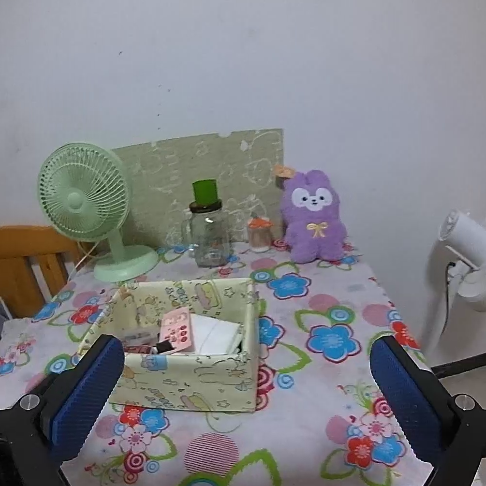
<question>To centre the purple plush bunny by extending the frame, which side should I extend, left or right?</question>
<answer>right</answer>
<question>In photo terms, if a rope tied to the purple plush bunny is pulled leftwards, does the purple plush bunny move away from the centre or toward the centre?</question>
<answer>toward the centre</answer>
